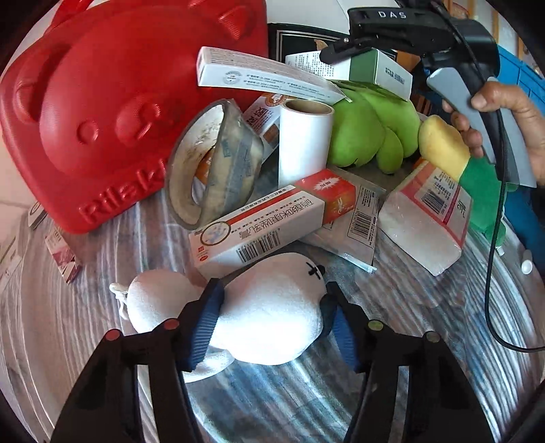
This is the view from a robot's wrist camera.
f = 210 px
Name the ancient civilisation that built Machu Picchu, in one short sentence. Machu Picchu was built by the Inca.
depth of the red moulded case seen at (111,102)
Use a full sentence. The z-distance from the camera to the red moulded case seen at (111,102) is 9.8 centimeters.
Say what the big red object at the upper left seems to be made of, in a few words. Hard moulded plastic
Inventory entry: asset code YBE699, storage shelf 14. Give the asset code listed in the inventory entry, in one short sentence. The asset code is YBE699.
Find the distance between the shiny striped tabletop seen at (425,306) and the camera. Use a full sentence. Seen from the camera, the shiny striped tabletop seen at (425,306) lies at a depth of 13.9 centimeters.
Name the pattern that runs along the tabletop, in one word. Stripes
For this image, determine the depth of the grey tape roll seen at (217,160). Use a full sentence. Relative to the camera, the grey tape roll seen at (217,160) sits at a depth of 15.3 centimeters.
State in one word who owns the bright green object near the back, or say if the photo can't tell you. Unknown
